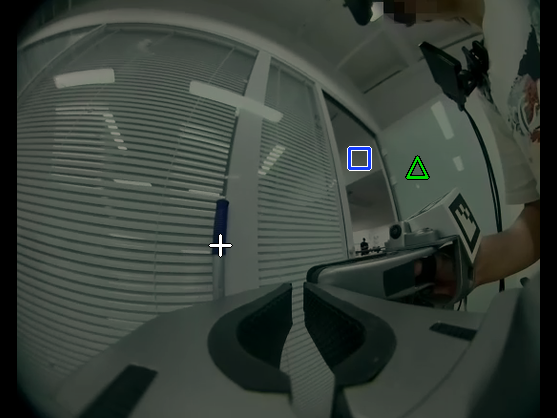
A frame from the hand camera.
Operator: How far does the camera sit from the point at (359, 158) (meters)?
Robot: 2.016 m
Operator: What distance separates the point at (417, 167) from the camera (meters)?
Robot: 0.953 m
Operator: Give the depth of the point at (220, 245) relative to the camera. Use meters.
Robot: 0.322 m
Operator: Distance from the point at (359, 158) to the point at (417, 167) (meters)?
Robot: 1.140 m
